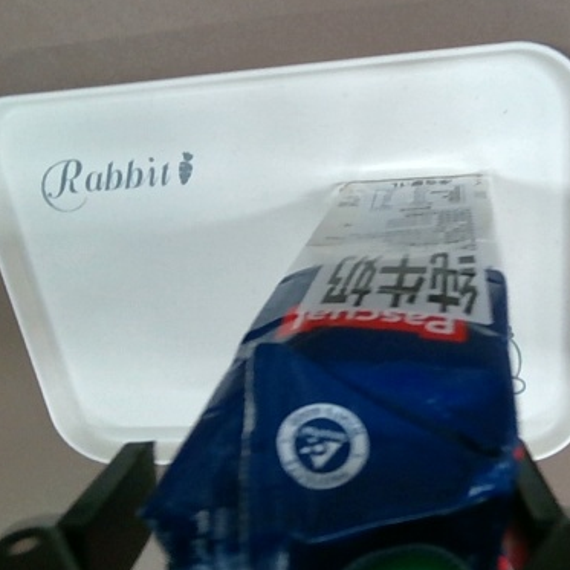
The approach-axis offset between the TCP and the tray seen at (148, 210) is 14.7 centimeters.
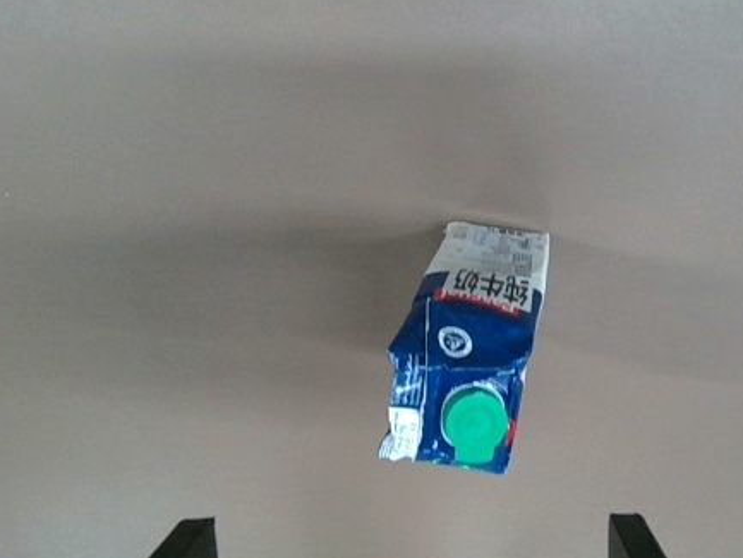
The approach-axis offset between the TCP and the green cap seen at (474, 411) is 14.9 centimeters.
